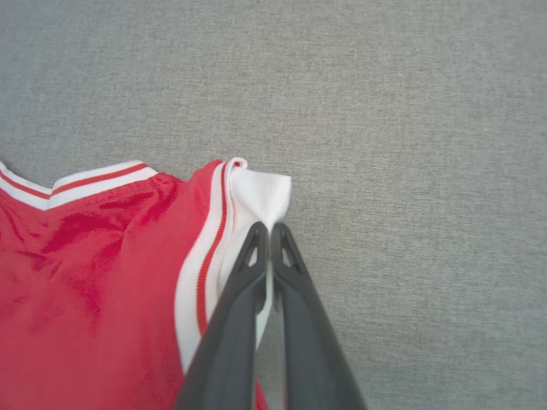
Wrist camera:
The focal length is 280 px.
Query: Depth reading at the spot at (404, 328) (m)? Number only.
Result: 0.154
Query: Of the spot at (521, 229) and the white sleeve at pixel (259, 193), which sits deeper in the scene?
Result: spot at (521, 229)
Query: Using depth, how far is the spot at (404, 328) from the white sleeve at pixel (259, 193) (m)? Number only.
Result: 0.114
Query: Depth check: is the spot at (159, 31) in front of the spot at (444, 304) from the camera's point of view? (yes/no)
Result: no
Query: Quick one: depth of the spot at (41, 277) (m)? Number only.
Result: 0.159
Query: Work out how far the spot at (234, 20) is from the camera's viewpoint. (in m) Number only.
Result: 0.193
